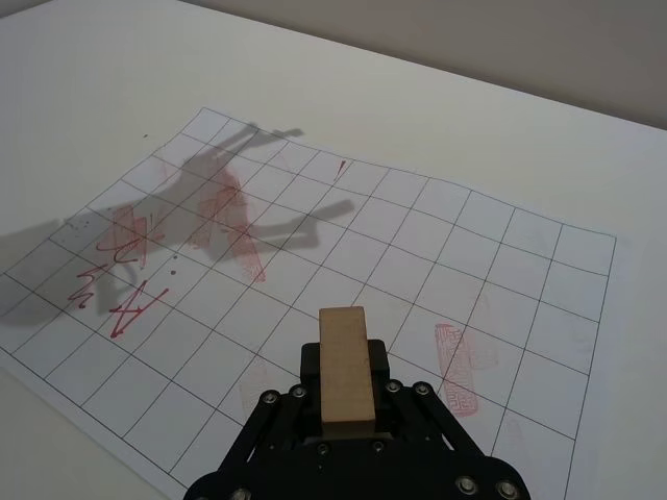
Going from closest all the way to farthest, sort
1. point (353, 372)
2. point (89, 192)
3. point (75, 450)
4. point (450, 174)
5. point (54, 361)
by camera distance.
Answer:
point (353, 372) → point (75, 450) → point (54, 361) → point (450, 174) → point (89, 192)

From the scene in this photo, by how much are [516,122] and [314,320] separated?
197 mm

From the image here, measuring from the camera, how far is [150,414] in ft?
0.597

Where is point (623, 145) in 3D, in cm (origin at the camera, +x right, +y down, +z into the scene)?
(18.3, -6.6, 25.5)

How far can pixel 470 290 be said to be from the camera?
0.202 meters

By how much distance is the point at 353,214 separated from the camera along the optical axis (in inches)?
9.51

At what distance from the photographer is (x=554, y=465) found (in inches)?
5.95

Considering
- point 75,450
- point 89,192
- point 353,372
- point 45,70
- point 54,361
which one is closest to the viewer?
point 353,372

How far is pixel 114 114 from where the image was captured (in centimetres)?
33.4

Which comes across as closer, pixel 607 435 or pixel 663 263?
pixel 607 435

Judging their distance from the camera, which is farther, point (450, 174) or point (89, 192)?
point (89, 192)

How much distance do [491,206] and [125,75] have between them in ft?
1.105

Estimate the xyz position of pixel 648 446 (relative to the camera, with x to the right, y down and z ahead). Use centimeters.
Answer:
(11.9, 7.4, 15.3)

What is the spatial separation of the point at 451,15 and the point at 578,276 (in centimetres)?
21.8

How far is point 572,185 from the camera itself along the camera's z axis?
0.239m

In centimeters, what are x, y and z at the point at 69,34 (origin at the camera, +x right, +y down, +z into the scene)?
(-27.5, -22.6, 42.6)

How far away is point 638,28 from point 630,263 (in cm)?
14.8

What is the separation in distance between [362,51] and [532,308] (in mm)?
260

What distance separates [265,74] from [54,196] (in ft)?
0.609

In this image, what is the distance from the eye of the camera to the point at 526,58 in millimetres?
293

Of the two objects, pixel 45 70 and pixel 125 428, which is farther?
pixel 45 70

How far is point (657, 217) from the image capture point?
220mm

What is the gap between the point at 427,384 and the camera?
0.479 ft
